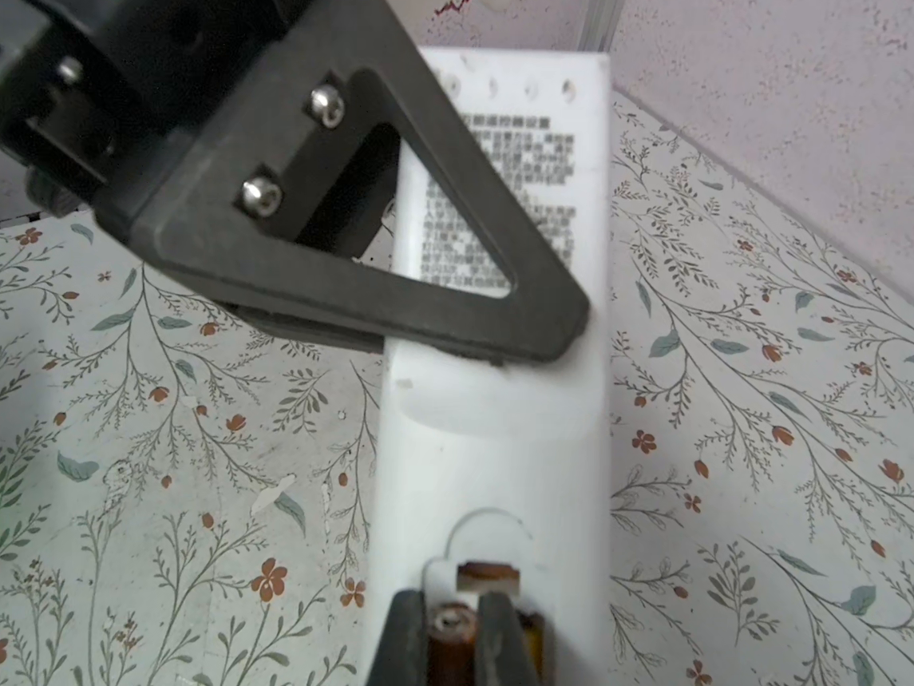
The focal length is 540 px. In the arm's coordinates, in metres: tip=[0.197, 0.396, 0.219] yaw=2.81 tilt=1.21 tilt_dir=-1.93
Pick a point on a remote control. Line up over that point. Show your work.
Remote control: at (488, 449)
Spot straight below the gripper: (447, 623)
Offset right in the image ~ 0.008 m
Offset up in the image ~ 0.027 m
Image right, in the arm's axes = (cos(yaw), sin(yaw)) = (cos(2.81), sin(2.81)) = (-0.946, 0.326)
Image up, in the arm's axes = (-sin(yaw), cos(yaw)) = (-0.326, -0.946)
Move = offset right * image right + offset up * image up = 0.008 * (-0.946, 0.326) + 0.027 * (-0.326, -0.946) = (-0.016, -0.023) m
Target = tip + move = (0.197, 0.396) + (-0.016, -0.023) = (0.181, 0.373) m
Distance to move = sqrt((-0.016)**2 + (-0.023)**2) = 0.028 m
Lined up before moving (within 0.02 m)? 0.028 >= 0.02, so no
